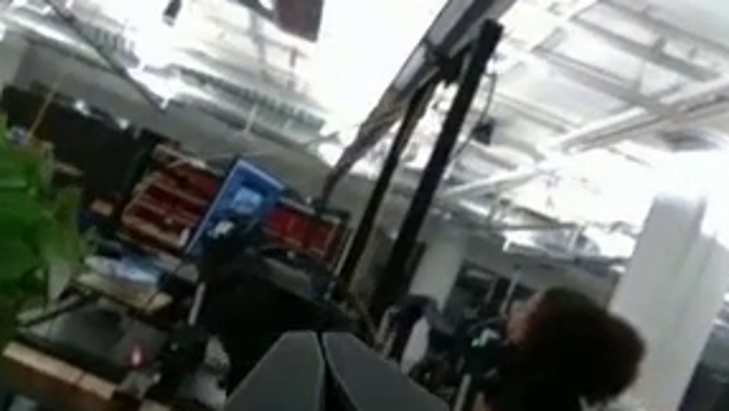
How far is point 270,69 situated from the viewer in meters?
5.161

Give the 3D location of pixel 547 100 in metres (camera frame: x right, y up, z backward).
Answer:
(1.034, 0.607, -4.973)

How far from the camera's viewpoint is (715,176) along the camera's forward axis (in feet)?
15.187

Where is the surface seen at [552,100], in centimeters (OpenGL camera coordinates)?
(106.3, 60.7, -497.4)

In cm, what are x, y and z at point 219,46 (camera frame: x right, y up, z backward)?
(-92.1, 99.5, -512.1)

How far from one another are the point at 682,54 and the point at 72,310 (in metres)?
3.220

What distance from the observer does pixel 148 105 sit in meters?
5.150

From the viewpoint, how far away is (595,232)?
5273mm

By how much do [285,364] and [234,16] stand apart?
523.4cm

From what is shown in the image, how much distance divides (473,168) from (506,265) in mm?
632

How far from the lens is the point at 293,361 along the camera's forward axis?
3.63 inches

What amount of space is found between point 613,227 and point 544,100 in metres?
0.931

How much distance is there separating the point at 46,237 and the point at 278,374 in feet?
1.434

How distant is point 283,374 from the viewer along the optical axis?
8.8 centimetres

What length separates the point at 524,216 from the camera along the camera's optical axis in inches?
208.16

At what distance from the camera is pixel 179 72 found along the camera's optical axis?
5.133 metres

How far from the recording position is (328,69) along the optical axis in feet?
17.077

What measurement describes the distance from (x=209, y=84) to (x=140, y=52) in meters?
0.480
